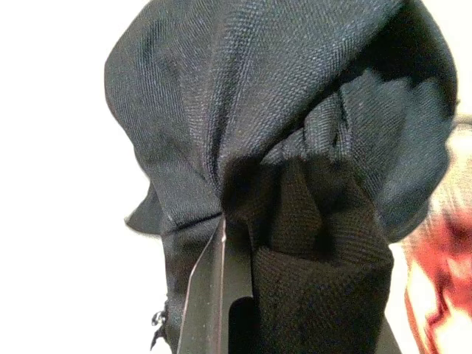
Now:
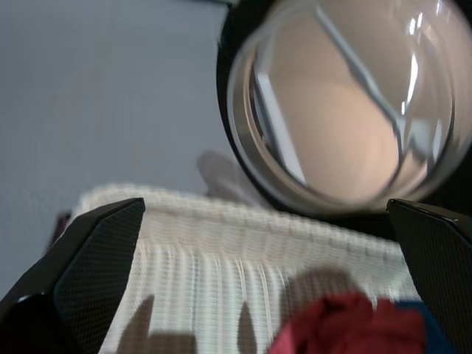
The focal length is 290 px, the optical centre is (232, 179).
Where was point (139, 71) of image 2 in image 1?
out of view
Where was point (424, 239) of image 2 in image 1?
on the gripper
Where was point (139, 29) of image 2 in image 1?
out of view
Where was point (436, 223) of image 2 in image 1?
on the gripper
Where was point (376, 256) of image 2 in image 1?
out of view
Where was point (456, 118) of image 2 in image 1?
out of view
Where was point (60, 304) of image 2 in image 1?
on the gripper
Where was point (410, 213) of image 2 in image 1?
on the gripper
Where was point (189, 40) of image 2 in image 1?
out of view
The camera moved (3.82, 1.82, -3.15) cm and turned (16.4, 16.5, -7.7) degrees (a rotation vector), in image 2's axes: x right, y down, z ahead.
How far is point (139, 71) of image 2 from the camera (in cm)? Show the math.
Match in image 1: out of view, so can't triangulate
Estimated depth ≈ 103.0 cm
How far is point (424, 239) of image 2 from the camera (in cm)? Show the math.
Match in image 1: it moves with the camera, so can't triangulate
Estimated depth ≈ 8.9 cm
